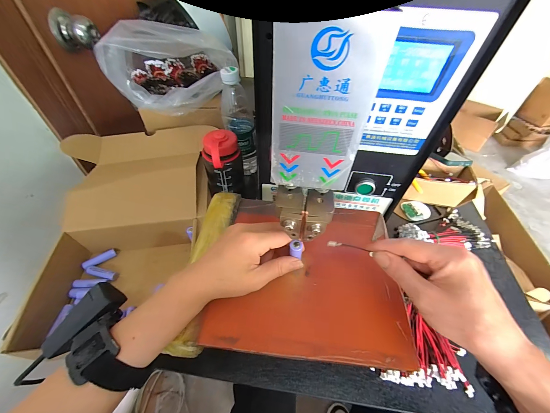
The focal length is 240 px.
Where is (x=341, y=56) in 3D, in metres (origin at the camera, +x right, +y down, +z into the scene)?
(0.039, -0.088, 0.138)

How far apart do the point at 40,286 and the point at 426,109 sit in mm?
551

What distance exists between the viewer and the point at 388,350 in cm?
23.5

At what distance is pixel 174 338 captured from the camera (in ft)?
0.754

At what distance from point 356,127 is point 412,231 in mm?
340

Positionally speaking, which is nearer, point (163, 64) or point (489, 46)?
point (489, 46)

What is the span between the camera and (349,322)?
0.253 metres

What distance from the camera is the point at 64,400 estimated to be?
182 millimetres

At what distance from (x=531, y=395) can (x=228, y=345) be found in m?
0.234

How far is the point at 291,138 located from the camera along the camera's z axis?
0.183m

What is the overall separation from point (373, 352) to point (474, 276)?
11.7 centimetres

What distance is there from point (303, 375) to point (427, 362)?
169 mm

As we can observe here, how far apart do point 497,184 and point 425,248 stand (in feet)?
5.400

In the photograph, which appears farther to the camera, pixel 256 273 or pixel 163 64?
pixel 163 64

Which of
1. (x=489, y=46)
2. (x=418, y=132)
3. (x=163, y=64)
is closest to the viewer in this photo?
(x=489, y=46)

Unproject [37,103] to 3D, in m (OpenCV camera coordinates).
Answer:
(-0.452, -0.197, 0.449)

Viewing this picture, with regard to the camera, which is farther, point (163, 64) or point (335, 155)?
point (163, 64)

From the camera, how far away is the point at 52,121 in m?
0.479

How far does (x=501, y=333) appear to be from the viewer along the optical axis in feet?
0.558

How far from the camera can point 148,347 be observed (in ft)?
0.700

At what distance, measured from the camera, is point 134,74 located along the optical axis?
539 millimetres

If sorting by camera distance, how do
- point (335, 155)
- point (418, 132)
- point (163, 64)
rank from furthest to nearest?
point (163, 64), point (418, 132), point (335, 155)

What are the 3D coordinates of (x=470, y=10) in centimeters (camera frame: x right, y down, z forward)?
(17.0, -17.1, 20.5)
